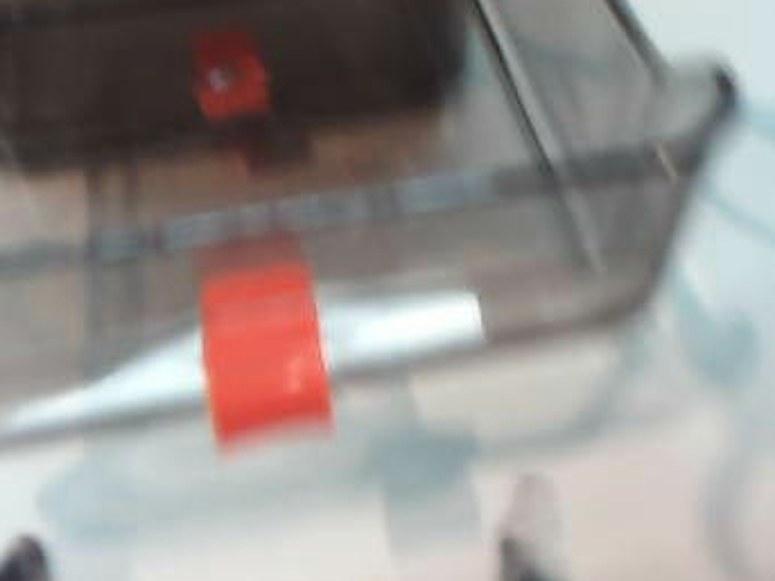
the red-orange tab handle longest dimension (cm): 2.1
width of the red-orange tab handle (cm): 1.5
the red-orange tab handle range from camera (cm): 12.7
